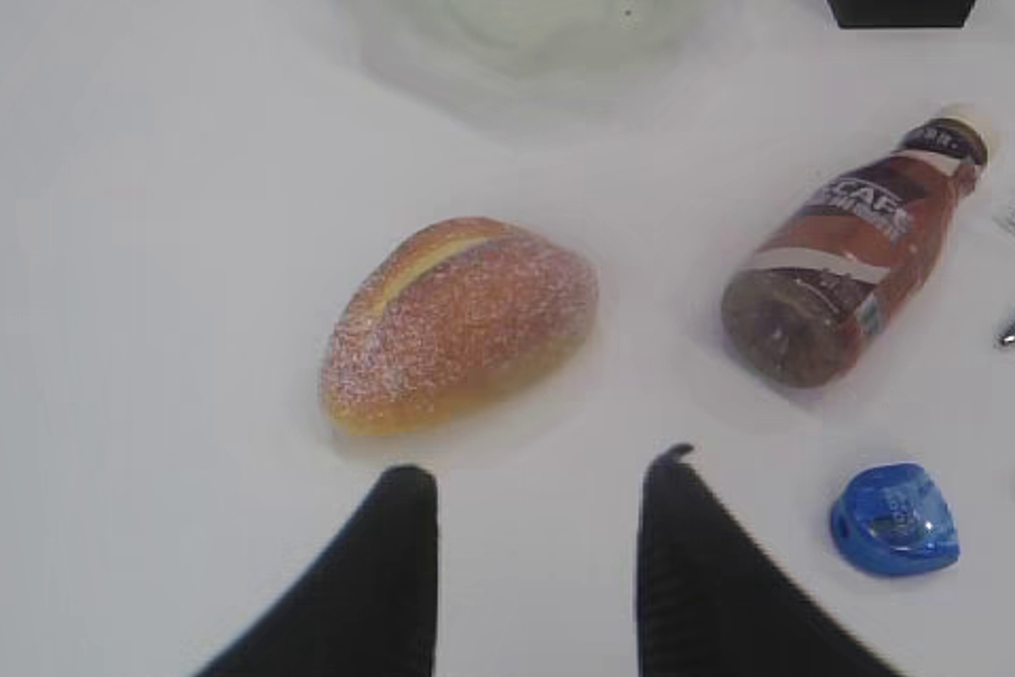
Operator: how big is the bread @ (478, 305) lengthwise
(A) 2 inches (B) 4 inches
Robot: B
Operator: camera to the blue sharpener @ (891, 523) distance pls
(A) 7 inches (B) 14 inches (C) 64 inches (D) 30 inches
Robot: B
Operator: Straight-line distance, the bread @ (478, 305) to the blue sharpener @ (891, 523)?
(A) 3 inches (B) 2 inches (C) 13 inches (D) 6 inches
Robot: D
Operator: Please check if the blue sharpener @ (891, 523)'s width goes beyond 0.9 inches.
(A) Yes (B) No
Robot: A
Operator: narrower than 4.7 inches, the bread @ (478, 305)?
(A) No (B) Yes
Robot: B
